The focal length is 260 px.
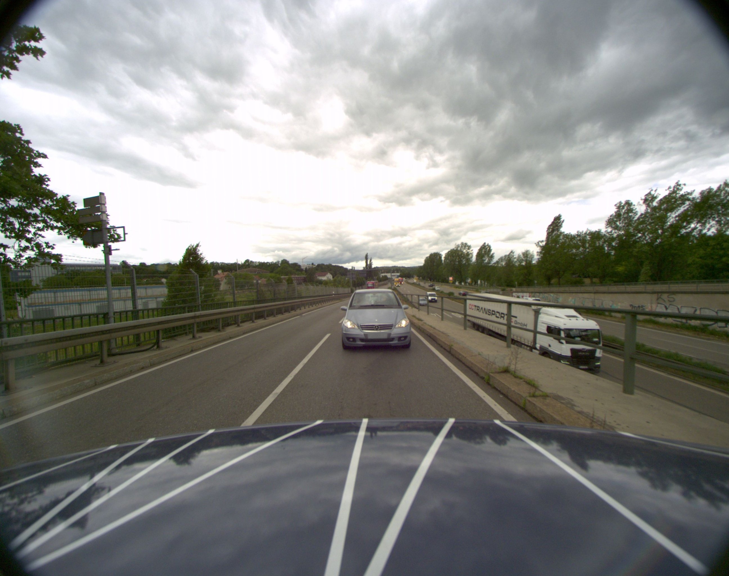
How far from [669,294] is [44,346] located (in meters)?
47.4

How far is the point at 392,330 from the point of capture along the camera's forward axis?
6229 millimetres

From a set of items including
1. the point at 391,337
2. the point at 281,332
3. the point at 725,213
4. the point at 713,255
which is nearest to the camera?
the point at 391,337

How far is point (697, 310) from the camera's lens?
26.8 m

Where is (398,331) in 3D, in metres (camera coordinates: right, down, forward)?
(0.82, 1.02, 6.43)

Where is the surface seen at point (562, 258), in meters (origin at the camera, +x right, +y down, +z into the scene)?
(38.74, -6.40, 50.45)

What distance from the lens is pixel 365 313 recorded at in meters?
6.78

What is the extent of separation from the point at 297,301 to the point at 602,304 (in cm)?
4476

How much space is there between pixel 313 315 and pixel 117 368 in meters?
12.1

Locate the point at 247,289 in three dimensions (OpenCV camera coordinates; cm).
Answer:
(-606, -7, 1310)

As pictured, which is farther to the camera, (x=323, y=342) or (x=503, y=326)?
(x=503, y=326)

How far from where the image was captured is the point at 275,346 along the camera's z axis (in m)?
7.86

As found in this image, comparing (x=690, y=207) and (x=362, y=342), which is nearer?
(x=362, y=342)

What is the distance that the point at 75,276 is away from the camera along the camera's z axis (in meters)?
5.48

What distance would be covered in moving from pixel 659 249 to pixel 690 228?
4.86 metres

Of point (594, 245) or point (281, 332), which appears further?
point (594, 245)

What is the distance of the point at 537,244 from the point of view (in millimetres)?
63057

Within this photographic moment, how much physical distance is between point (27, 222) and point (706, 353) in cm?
3901

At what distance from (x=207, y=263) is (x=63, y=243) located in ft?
19.1

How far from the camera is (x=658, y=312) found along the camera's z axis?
3056 cm

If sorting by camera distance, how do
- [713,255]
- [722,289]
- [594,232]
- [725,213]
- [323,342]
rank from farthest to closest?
[594,232] → [725,213] → [713,255] → [722,289] → [323,342]

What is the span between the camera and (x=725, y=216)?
40.9 m

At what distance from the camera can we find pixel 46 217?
682 cm
